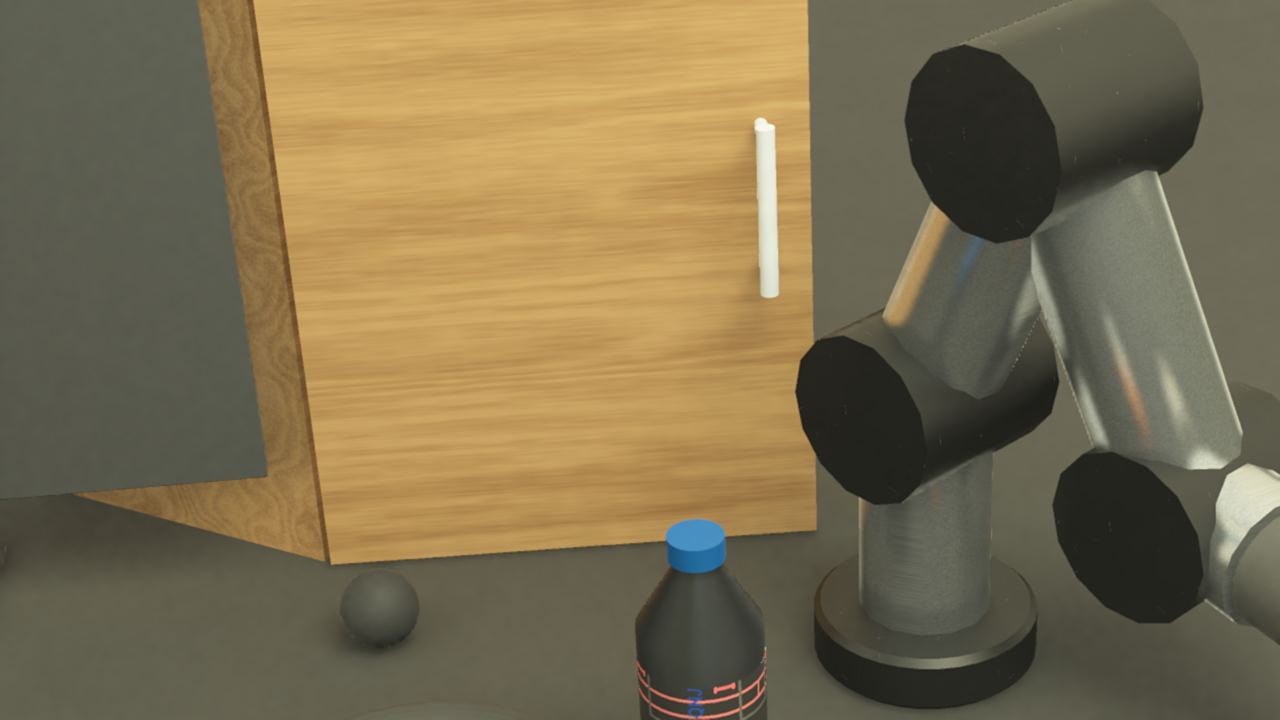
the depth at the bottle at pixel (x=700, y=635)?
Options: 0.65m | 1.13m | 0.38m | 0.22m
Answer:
1.13m
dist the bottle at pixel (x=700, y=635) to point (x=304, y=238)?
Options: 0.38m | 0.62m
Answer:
0.38m
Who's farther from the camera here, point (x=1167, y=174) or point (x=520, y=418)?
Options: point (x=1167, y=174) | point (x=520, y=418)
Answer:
point (x=1167, y=174)
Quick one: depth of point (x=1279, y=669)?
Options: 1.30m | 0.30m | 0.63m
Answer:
1.30m
